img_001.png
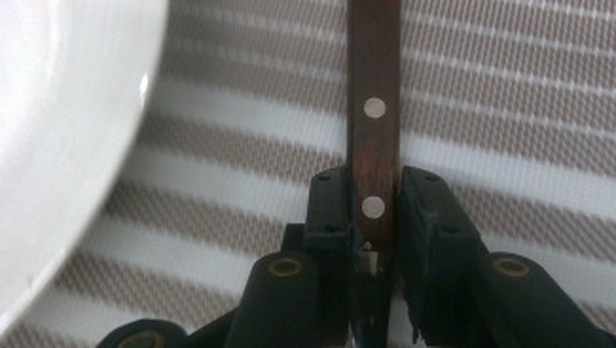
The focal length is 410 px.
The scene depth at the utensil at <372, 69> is 10.0 cm.
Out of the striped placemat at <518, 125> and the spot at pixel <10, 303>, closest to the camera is the spot at pixel <10, 303>.
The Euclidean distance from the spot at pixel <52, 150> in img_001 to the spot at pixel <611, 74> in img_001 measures 14.8 cm.
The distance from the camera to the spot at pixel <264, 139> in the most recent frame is 12.1 cm.
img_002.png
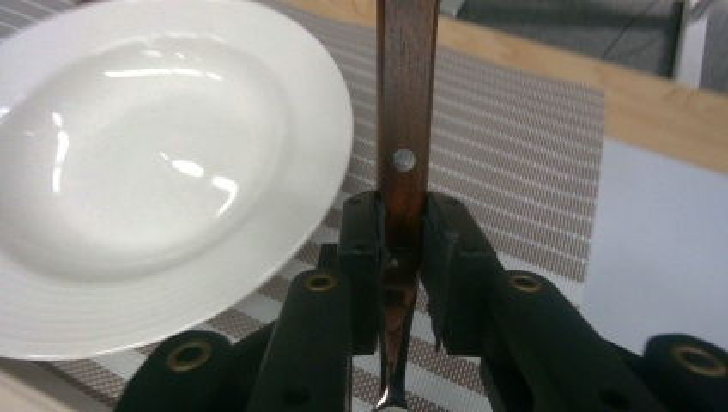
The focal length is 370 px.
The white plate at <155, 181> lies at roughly 20.2 cm from the camera.
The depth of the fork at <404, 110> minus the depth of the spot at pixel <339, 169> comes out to -8.7 cm.
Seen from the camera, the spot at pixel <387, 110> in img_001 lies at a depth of 10.0 cm.
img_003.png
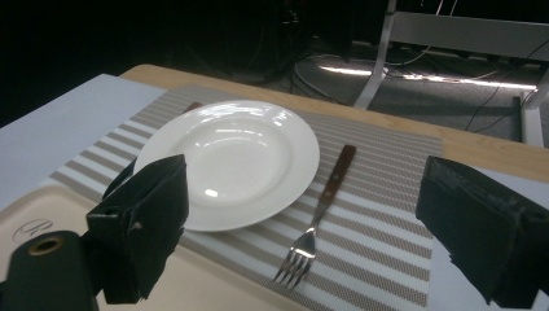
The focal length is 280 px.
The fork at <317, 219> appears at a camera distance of 29.3 cm.
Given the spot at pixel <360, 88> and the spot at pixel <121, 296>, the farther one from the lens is the spot at pixel <360, 88>.
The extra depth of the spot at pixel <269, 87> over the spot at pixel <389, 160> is 136.7 cm.
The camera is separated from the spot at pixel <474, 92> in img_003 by 154.4 cm.
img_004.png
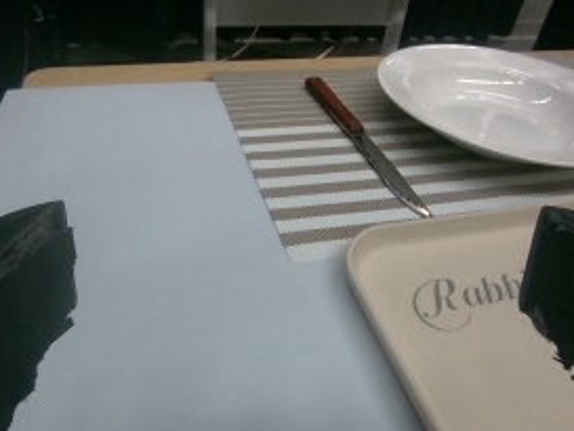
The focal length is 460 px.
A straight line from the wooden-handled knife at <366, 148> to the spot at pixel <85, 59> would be 184.6 cm long.
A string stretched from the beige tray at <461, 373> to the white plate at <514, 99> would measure 31.3 cm.
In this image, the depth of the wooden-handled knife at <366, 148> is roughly 35.2 cm.
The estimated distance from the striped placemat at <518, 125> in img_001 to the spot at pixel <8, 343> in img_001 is 15.3 cm.
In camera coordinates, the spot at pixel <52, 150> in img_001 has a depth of 9.9 cm.
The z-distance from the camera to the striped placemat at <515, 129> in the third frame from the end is 23.2 cm.
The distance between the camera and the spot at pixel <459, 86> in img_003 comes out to 160.2 cm.
